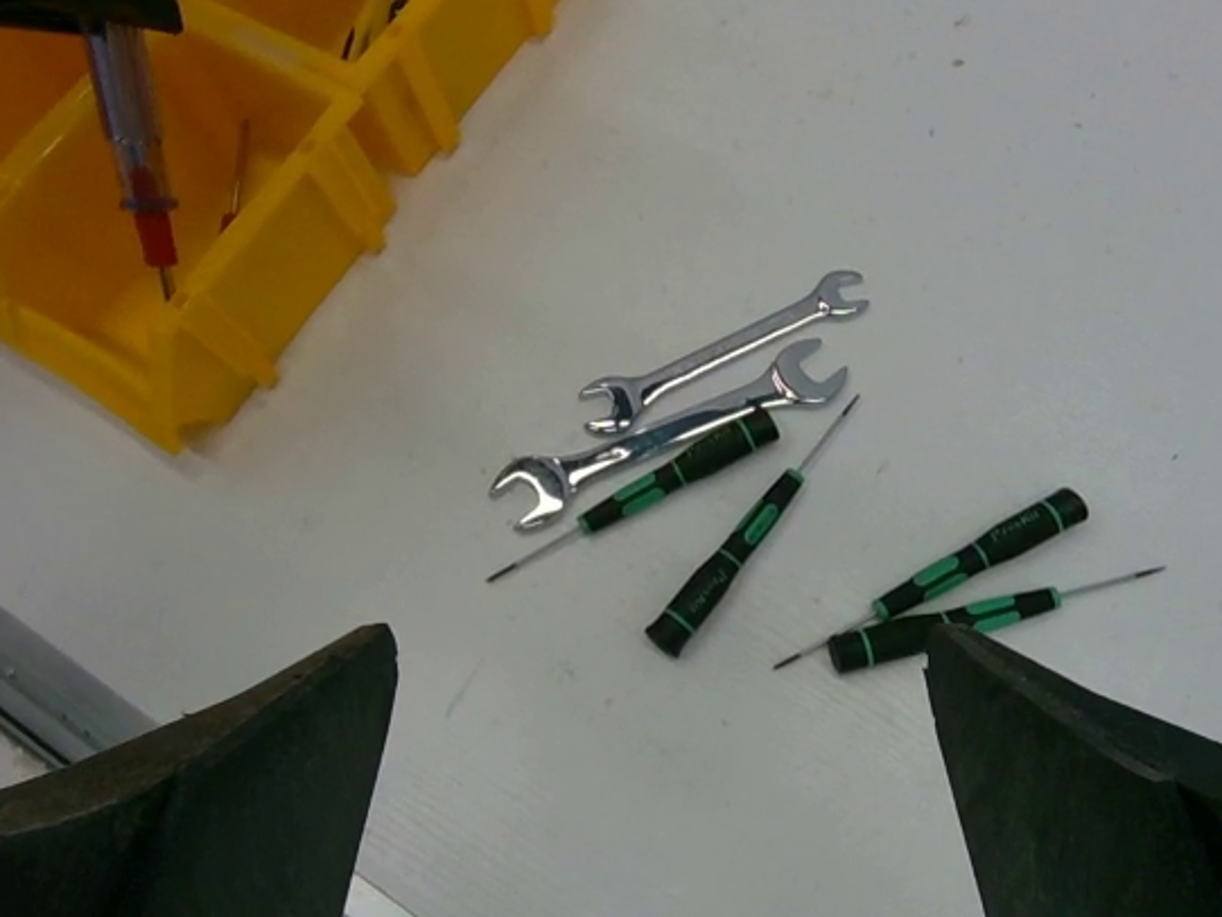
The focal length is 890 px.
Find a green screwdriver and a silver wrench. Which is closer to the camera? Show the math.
Green screwdriver: pixel (854, 651), depth ≈ 36.1 cm
Silver wrench: pixel (629, 394), depth ≈ 41.9 cm
Compare the depths: 36.1 < 41.9
Answer: green screwdriver
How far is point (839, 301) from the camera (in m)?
0.423
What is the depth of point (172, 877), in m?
0.082
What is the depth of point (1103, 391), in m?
0.400
